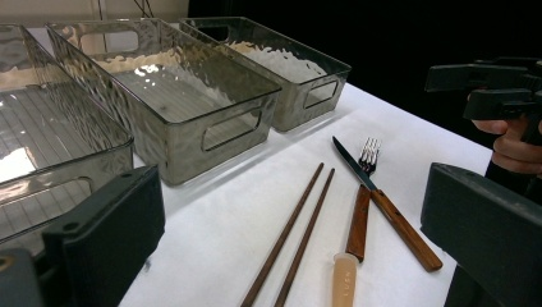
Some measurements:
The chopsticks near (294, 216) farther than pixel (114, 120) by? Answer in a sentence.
In this image, the chopsticks near (294, 216) are behind pixel (114, 120) by roughly 0.060 m.
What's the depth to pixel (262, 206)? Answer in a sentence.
In this image, the depth of pixel (262, 206) is roughly 0.281 m.
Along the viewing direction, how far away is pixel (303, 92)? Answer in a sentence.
The scene depth at pixel (303, 92) is 0.366 m.
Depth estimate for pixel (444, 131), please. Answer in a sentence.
Measured from the camera, pixel (444, 131) is 0.512 m away.
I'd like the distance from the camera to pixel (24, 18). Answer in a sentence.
Along the camera's viewing axis, pixel (24, 18) is 1.126 m out.
